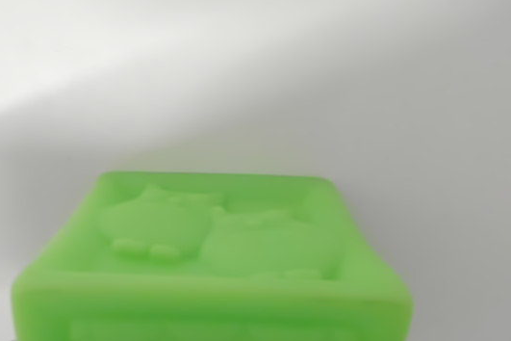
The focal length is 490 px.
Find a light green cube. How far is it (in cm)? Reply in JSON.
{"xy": [189, 293], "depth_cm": 7.1}
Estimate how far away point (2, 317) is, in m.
0.124
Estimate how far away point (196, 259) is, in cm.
8.1
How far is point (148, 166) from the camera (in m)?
0.112
